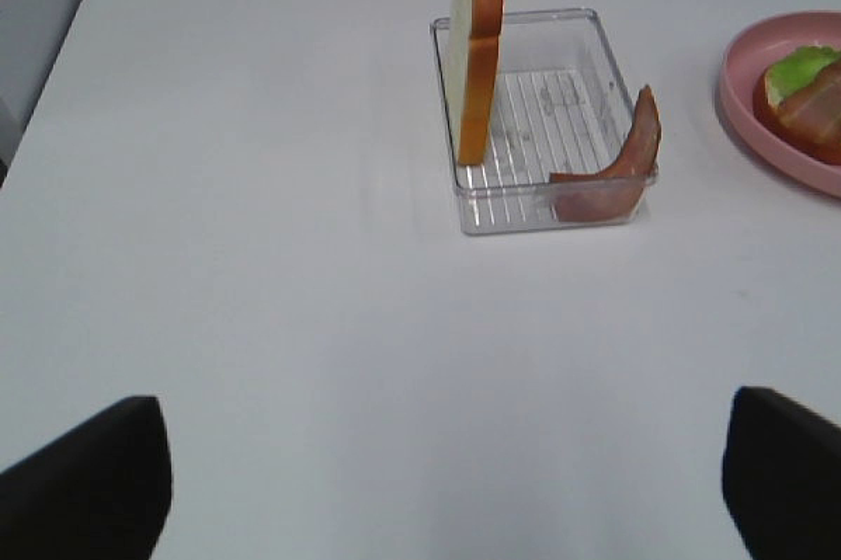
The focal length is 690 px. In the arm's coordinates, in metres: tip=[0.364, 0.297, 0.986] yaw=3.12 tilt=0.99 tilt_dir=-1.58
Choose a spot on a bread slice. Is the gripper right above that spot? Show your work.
Bread slice: at (475, 23)
Spot straight below the gripper: below the image
Error right in the image ≈ 0.019 m
Error up in the image ≈ 0.329 m
Image right, in the arm's axes = (cos(yaw), sin(yaw)) = (cos(3.12), sin(3.12)) = (-1.000, 0.022)
Image up, in the arm's axes = (-sin(yaw), cos(yaw)) = (-0.022, -1.000)
Move = error right × image right + error up × image up = 0.019 × (-1.000, 0.022) + 0.329 × (-0.022, -1.000) = (-0.026, -0.329) m
New position = tip + move = (0.364, 0.297) + (-0.026, -0.329) = (0.338, -0.032) m
Distance to move = √((-0.026)² + (-0.329)²) = 0.330 m
Lined up (within 0.02 m)? 0.330 ≥ 0.02, so no
